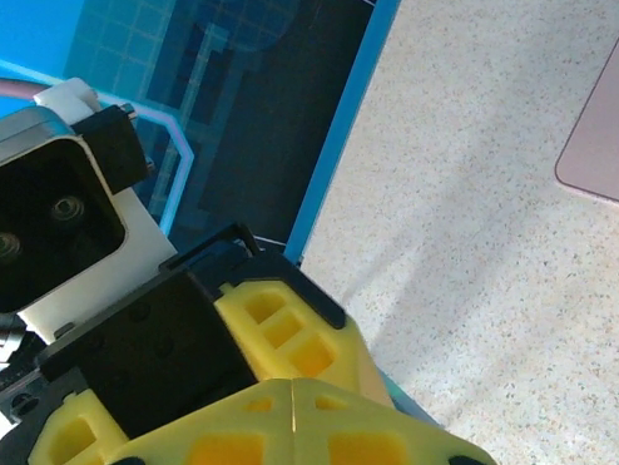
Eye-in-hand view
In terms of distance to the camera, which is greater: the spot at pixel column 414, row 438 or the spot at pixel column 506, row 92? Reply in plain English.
The spot at pixel column 506, row 92 is further away.
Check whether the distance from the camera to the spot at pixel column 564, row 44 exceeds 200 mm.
Yes
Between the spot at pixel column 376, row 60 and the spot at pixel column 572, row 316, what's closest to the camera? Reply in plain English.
The spot at pixel column 572, row 316.
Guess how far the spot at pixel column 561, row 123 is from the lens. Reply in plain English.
I'd estimate 470 mm.
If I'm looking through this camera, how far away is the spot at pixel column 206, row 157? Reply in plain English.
Close to 757 mm.
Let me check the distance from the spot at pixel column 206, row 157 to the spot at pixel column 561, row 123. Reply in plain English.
About 493 mm apart.
